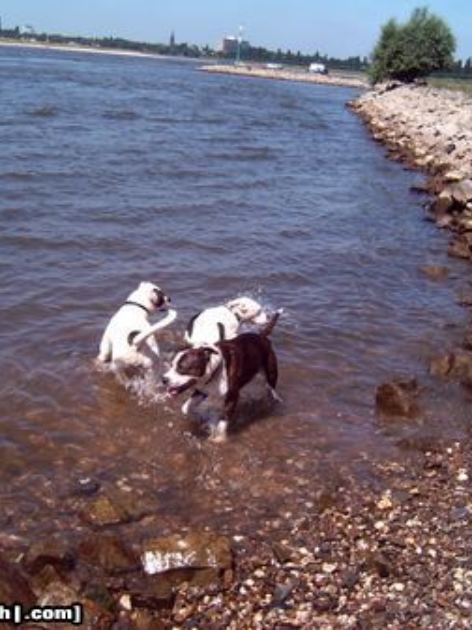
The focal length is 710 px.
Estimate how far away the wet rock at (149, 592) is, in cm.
473.0
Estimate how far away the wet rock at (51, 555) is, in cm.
485.5
